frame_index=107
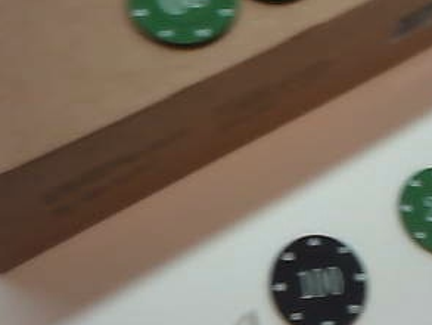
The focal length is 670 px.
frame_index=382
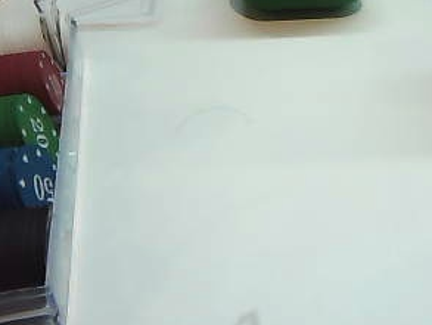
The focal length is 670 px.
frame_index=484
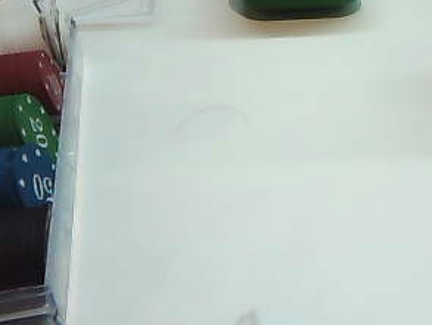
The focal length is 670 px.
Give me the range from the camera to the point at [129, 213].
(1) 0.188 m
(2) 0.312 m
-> (2)
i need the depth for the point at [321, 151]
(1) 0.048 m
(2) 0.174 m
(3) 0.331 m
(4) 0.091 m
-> (3)
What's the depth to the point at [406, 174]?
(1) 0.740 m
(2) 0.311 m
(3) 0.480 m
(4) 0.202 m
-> (2)
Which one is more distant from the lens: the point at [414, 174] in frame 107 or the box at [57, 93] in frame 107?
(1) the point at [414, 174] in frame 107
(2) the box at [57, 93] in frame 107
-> (1)
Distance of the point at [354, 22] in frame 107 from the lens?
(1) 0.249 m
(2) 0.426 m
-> (1)
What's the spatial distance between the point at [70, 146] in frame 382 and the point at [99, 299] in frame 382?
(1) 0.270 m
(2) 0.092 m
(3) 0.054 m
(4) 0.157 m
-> (2)
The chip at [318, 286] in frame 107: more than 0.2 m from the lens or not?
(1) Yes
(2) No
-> (1)
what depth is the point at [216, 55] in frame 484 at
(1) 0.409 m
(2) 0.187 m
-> (1)
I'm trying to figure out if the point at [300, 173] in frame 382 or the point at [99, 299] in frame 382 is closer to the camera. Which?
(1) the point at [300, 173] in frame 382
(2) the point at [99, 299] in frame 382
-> (2)
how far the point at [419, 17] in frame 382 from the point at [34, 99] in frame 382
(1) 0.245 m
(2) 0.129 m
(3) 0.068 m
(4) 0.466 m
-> (1)
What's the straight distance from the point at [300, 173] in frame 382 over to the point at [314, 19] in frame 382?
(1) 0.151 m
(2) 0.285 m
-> (1)
